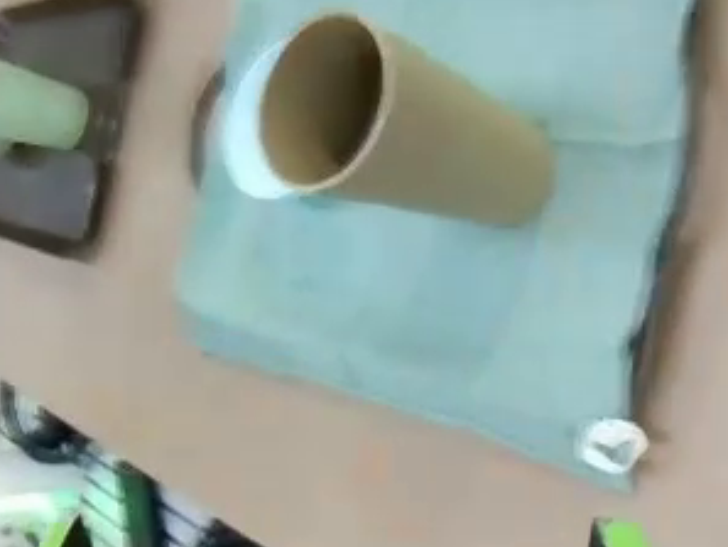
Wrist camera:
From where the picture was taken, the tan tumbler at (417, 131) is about 390 millimeters away.
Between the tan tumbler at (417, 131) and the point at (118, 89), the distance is 529 millimeters.
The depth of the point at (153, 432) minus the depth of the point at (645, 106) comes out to 280 millimeters.
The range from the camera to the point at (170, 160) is 767 millimeters.
